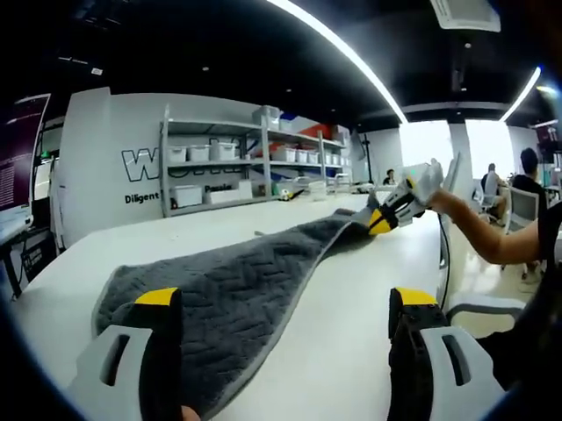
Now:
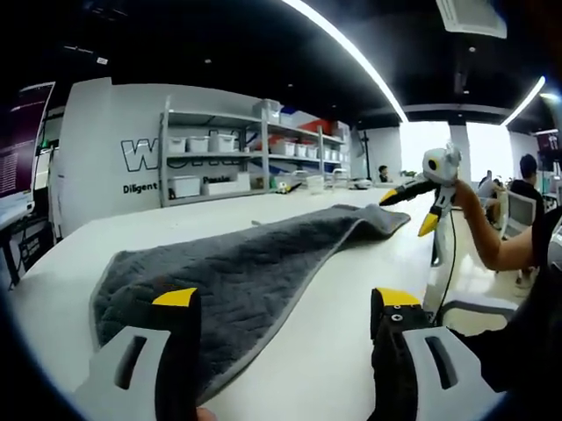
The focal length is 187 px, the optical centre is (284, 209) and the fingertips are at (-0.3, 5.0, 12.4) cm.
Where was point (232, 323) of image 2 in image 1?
[236, 333]
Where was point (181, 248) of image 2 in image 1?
[182, 262]
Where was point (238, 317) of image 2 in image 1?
[240, 327]
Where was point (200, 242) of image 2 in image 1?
[202, 255]
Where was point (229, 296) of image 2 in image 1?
[229, 306]
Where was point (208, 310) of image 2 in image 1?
[210, 322]
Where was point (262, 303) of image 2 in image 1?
[261, 312]
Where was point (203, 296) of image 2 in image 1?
[203, 307]
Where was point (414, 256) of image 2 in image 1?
[420, 257]
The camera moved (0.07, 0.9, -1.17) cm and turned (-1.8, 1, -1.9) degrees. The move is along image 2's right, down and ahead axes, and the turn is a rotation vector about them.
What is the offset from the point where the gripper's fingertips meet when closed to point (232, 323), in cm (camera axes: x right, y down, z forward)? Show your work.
Same point in image 1: (236, 333)
Lens distortion: too large to triangulate
Depth by eye ~ 12.4 cm
Right of the camera ~ -4.1 cm
Down from the camera ~ 9.0 cm
From the fingertips = (right, down, depth) - fingertips = (-4.1, 9.0, 12.4) - (-0.3, 5.0, 12.4) = (-3.8, 4.0, 0.0) cm
Between the fingers? no
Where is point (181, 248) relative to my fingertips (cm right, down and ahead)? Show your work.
Same point in image 1: (182, 262)
Lens distortion: too large to triangulate
Depth by eye ~ 28.6 cm
Right of the camera ~ -18.1 cm
Down from the camera ~ 6.8 cm
From the fingertips = (right, down, depth) - fingertips = (-18.1, 6.8, 28.6) - (-0.3, 5.0, 12.4) = (-17.8, 1.8, 16.2) cm
Between the fingers? no
